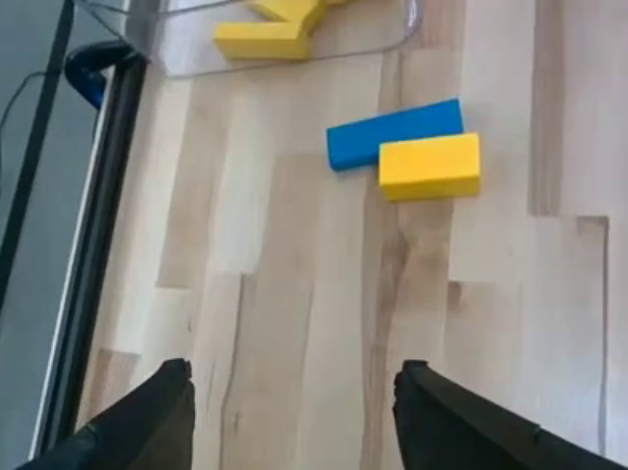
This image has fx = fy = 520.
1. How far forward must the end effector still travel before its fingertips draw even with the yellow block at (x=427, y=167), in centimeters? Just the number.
23.5
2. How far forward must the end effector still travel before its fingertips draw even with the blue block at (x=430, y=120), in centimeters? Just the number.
26.7
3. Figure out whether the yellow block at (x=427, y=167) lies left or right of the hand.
right
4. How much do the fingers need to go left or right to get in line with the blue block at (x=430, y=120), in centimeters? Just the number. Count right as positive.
11.0
